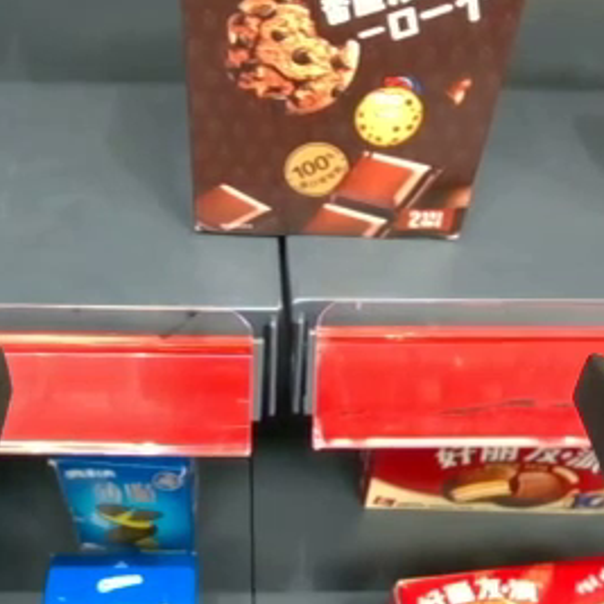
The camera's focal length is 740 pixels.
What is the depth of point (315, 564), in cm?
57.7
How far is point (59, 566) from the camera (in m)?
0.462
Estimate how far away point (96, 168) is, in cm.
27.2
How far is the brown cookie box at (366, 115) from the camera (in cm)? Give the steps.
Real size ≈ 8.4 cm
Edges: (188, 115), (492, 115)
Size in pixels = 492 − 188 = 304 px
Distance from the camera = focal length × real size ÷ size in pixels = 740 × 8.4 ÷ 304 = 20.4 cm
